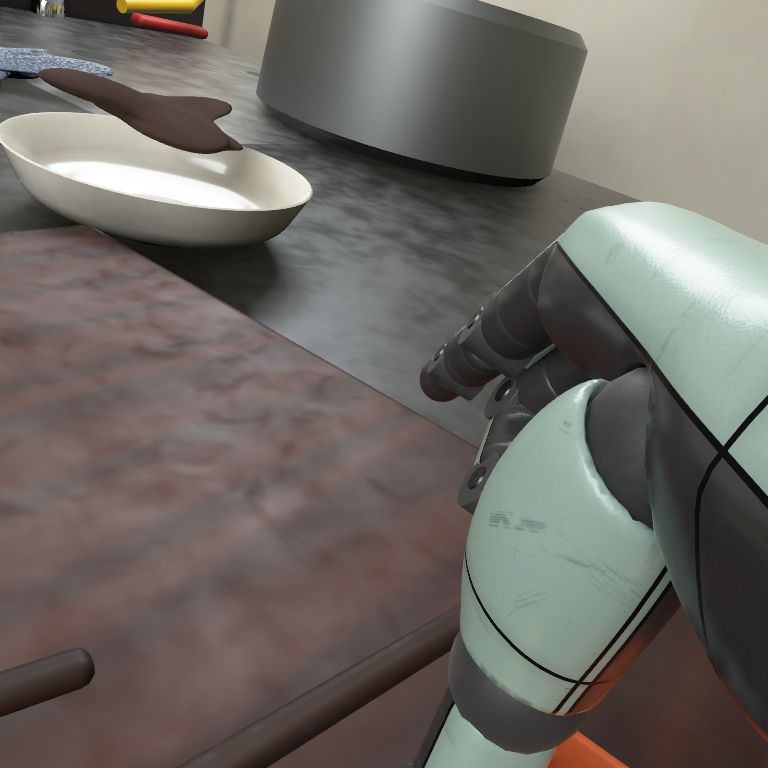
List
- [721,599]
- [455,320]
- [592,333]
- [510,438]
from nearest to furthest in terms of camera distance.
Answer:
1. [721,599]
2. [592,333]
3. [510,438]
4. [455,320]

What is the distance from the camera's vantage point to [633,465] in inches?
3.32

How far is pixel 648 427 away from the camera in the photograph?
0.081 meters

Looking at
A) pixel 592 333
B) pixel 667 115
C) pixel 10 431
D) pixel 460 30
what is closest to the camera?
pixel 592 333

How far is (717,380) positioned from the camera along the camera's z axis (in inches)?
2.87

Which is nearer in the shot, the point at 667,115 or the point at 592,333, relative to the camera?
the point at 592,333

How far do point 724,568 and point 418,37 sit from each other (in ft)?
3.451

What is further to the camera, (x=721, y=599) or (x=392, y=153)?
(x=392, y=153)

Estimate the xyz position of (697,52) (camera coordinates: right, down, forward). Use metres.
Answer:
(0.750, -0.793, 1.728)

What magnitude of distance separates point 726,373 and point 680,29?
1987 mm

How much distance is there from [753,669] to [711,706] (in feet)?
0.713

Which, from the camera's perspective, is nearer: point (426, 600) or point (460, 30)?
point (426, 600)

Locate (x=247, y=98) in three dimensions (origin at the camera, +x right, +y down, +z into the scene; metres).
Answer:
(-0.241, -0.503, 1.272)

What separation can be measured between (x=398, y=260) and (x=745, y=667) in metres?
0.632

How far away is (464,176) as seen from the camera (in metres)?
1.099

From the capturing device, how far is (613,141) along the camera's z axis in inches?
74.23

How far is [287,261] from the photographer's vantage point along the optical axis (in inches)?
23.71

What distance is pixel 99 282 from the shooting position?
41.6 centimetres

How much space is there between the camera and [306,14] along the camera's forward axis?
105.5 cm

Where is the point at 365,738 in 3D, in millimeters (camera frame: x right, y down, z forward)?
(-5, 100, 204)

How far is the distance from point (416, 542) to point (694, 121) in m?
1.806

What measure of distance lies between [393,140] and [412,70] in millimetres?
97

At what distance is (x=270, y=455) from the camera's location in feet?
1.019
